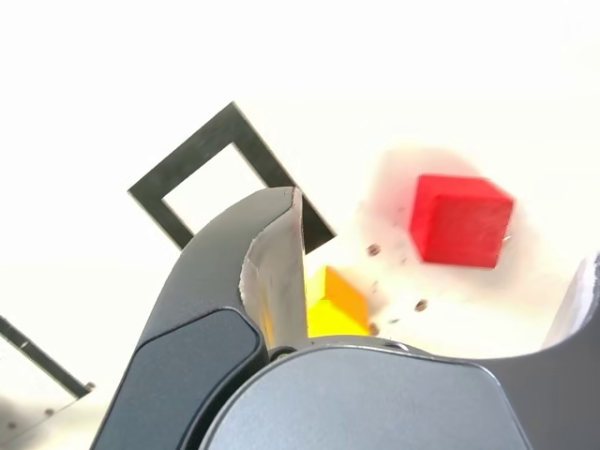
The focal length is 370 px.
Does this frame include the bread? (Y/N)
N
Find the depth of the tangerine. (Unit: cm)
not found
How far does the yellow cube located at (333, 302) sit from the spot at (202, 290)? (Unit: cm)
15 cm
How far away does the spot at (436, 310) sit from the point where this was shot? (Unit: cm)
26 cm
